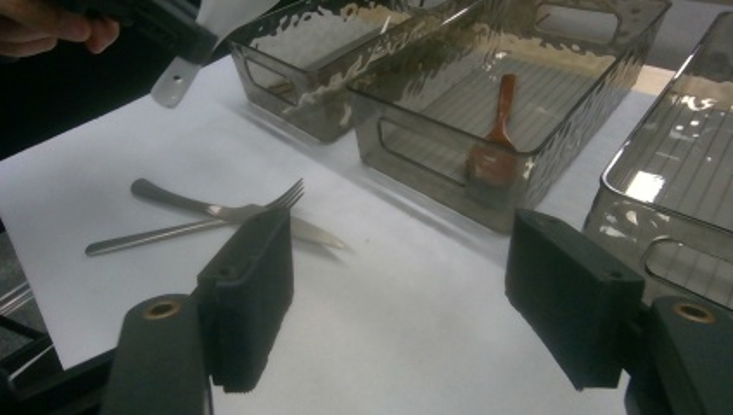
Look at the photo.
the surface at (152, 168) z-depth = 37.8cm
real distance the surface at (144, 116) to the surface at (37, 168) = 12.1cm
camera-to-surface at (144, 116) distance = 45.2cm
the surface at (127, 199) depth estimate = 35.0cm
